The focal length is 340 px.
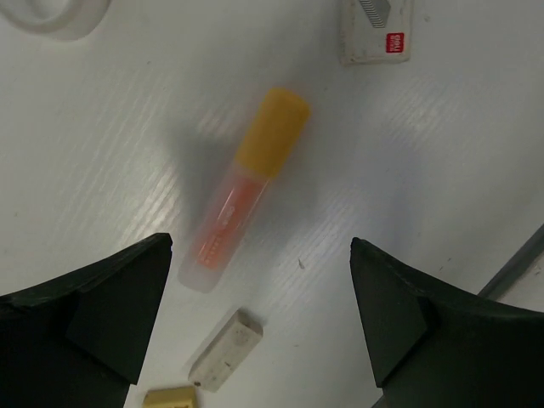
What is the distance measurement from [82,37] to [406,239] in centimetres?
20.3

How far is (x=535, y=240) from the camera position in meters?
0.204

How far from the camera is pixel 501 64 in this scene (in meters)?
0.173

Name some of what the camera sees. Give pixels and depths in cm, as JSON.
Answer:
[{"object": "orange marker", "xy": [247, 189], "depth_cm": 17.4}]

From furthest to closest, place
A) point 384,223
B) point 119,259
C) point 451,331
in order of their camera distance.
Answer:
point 384,223, point 119,259, point 451,331

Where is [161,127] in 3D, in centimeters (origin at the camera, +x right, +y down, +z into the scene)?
(-5.7, -4.1, 17.2)

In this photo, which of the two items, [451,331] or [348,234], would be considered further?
[348,234]

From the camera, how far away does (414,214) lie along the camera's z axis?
19.4 cm

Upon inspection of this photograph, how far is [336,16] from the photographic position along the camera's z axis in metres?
0.162

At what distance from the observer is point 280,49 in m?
0.165

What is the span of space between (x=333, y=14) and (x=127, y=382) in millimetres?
178

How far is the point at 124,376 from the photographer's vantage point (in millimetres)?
105

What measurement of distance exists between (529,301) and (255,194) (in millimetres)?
190

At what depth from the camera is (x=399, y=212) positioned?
193 millimetres

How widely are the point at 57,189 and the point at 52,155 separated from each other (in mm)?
18

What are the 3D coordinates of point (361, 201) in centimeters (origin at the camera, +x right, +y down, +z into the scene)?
(5.1, -0.3, 19.0)

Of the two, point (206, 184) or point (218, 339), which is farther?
point (218, 339)

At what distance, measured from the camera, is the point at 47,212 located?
0.594 ft
